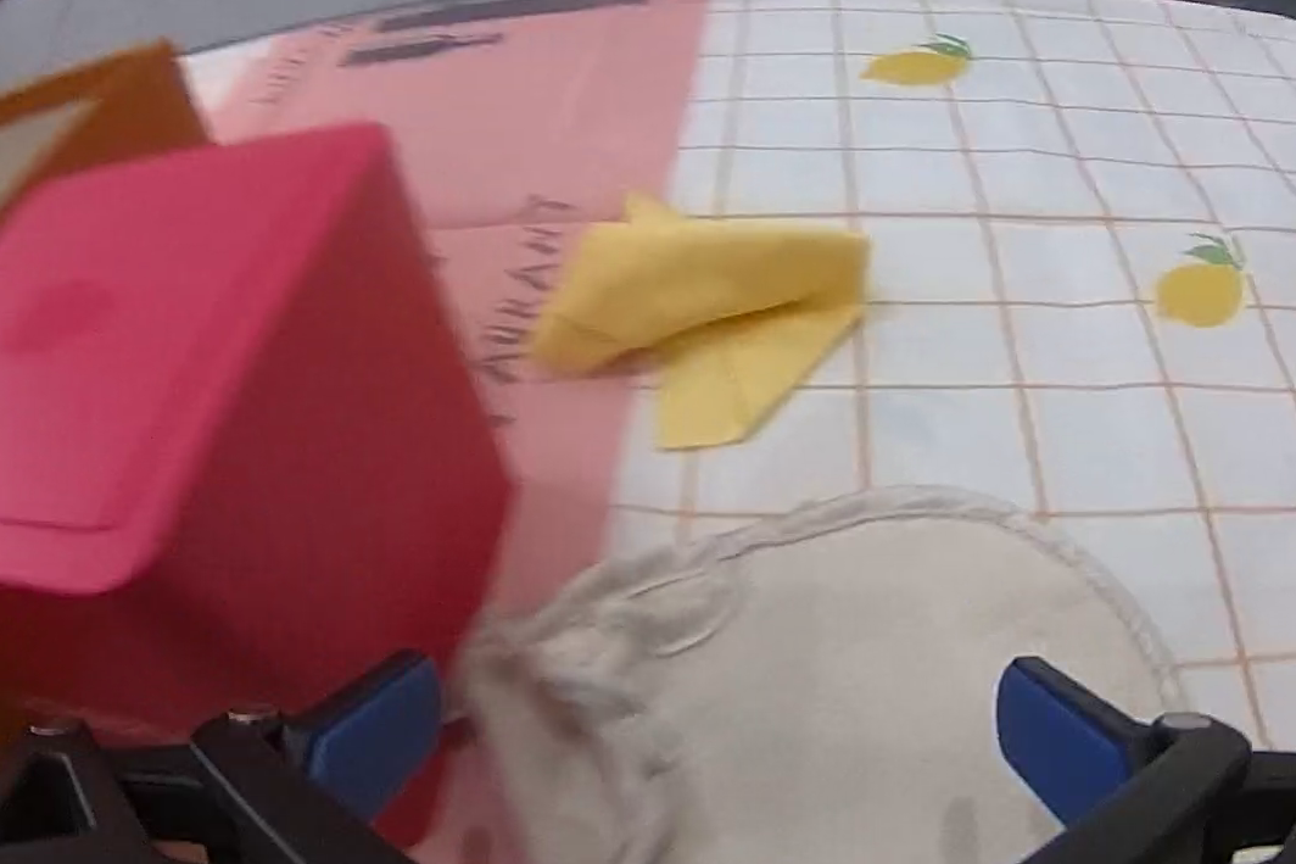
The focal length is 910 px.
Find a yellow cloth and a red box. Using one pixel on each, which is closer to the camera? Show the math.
Yellow cloth: at (738, 305), depth: about 27.5 cm
Red box: at (177, 458), depth: about 10.8 cm
Compare the depths: 10.8 < 27.5
Closer: red box
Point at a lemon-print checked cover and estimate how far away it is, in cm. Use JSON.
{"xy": [1286, 327], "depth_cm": 26.7}
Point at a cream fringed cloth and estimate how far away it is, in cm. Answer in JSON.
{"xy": [766, 706], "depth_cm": 20.3}
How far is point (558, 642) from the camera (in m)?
0.22
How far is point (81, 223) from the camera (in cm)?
15.7
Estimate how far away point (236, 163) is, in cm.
16.1
